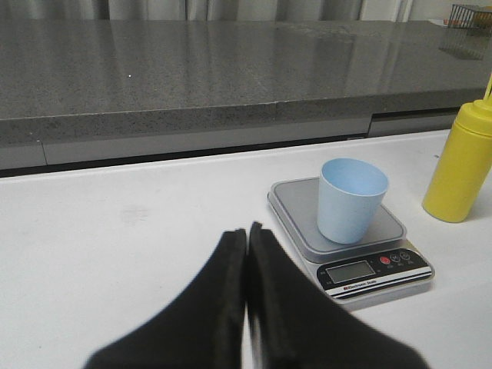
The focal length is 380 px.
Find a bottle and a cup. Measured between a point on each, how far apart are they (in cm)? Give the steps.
Bottle: pixel (465, 161), depth ~ 50.5 cm
Cup: pixel (352, 184), depth ~ 46.6 cm
Difference in the image plane ~ 16.2 cm
Depth difference = 50.5 - 46.6 = 3.9 cm
Straight-line distance = sqrt(difference in the image plane**2 + depth difference**2) = sqrt(16.2**2 + 3.9**2) = 16.7 cm
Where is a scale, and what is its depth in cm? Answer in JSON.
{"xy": [378, 269], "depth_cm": 44.5}
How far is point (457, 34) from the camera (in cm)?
121.7
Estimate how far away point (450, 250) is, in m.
0.509
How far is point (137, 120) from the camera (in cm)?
59.3
